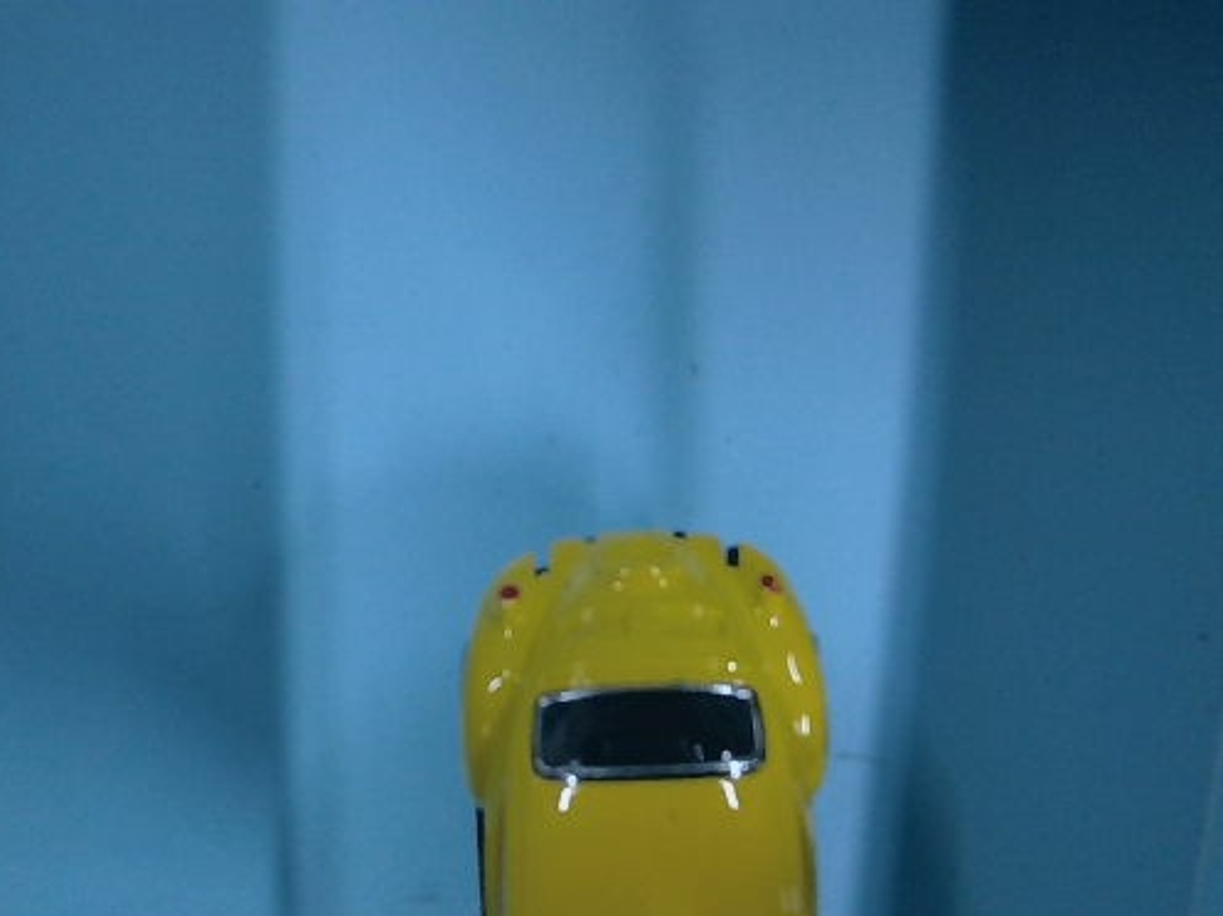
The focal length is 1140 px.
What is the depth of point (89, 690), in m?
0.189
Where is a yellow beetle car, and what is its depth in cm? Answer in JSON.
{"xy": [645, 725], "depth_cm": 12.9}
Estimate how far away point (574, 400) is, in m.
0.180
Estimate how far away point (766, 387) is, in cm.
18.0
